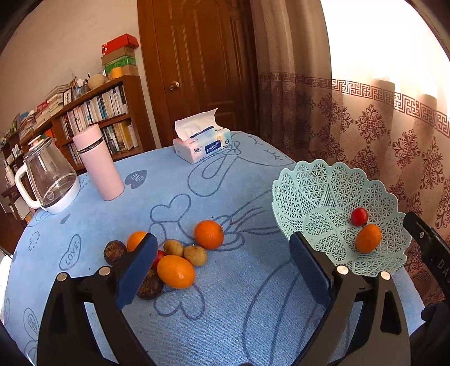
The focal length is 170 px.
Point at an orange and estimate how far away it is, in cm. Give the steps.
Pixel: (208, 233)
Edge pixels: (194, 234), (223, 234)
Span in pixels = 223 - 194 = 29 px
Real span: about 3.6 cm
Distance from the camera = focal length * real span / span in pixels = 170 * 3.6 / 29 = 21.1 cm
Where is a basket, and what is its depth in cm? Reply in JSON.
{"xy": [316, 197], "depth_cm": 25.4}
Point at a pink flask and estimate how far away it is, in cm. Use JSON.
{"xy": [91, 146], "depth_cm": 25.6}
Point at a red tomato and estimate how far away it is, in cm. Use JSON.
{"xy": [360, 216], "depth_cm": 19.4}
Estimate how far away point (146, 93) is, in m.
1.064
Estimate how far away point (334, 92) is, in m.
0.519
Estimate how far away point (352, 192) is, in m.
0.235
